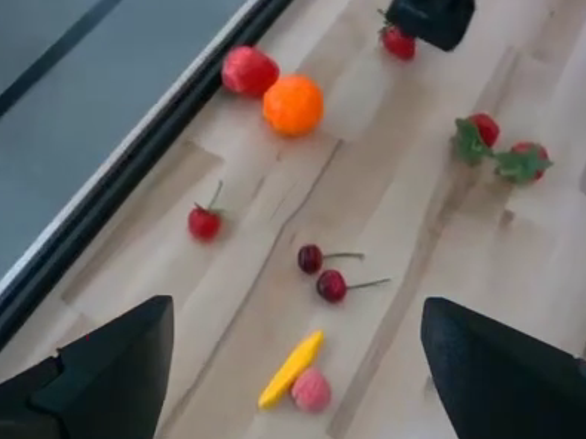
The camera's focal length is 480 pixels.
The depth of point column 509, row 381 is 8 cm.
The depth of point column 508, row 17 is 50 cm.
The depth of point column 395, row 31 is 46 cm.
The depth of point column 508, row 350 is 8 cm.
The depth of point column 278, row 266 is 37 cm.
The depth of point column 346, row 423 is 32 cm.
